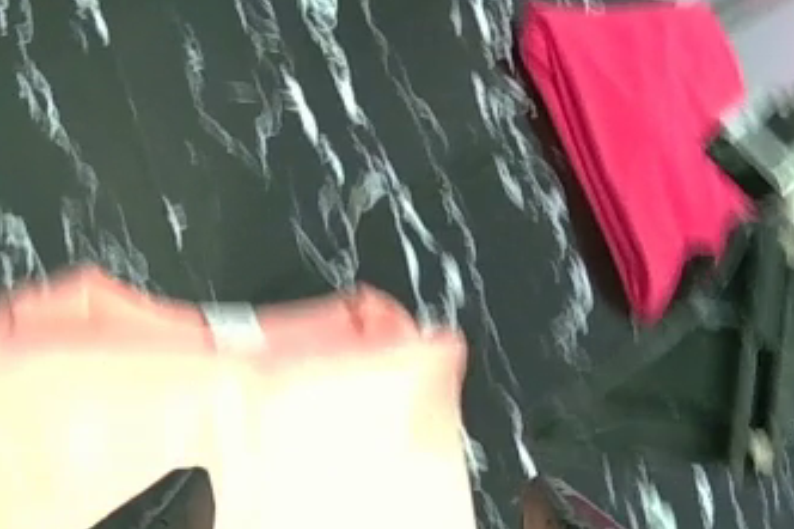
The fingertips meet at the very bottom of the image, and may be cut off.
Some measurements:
Looking at the image, is the small white sewn-in label at x=235, y=326 situated on the gripper's left or right?
[A] right
[B] left
Answer: B
Teleop check — nudging the hand 0.1 m forward, would it still be short of the small white sewn-in label at x=235, y=326?
[A] Yes
[B] No
Answer: A
